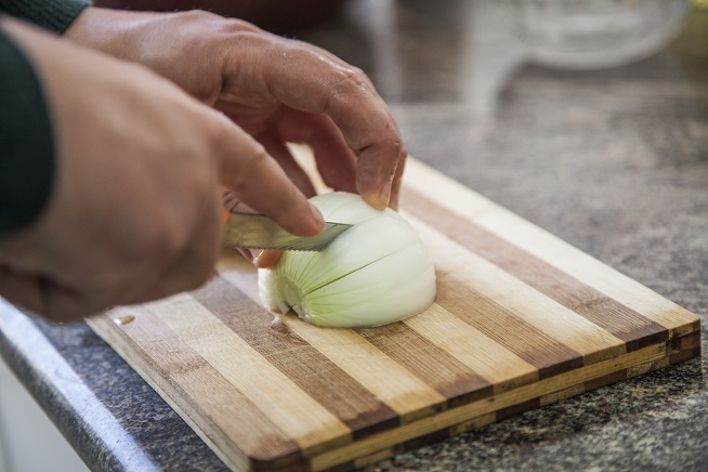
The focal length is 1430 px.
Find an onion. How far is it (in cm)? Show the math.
Pixel: (353, 270)
Edges: (260, 289), (429, 257)
Size in pixels = sqrt((429 - 260)^2 + (289 - 257)^2) = 172 px
True size ≈ 8.1 cm
Distance = focal length * true size / size in pixels = 1430 * 8.1 / 172 = 67.3 cm
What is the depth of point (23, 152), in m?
0.500
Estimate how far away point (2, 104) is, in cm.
49.9
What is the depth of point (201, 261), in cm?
55.6
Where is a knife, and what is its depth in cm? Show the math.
Pixel: (274, 234)
Edges: (224, 231), (351, 226)
Size in pixels = sqrt((351 - 224)^2 + (231 - 226)^2) = 127 px
True size ≈ 5.6 cm
Distance = focal length * true size / size in pixels = 1430 * 5.6 / 127 = 63.1 cm
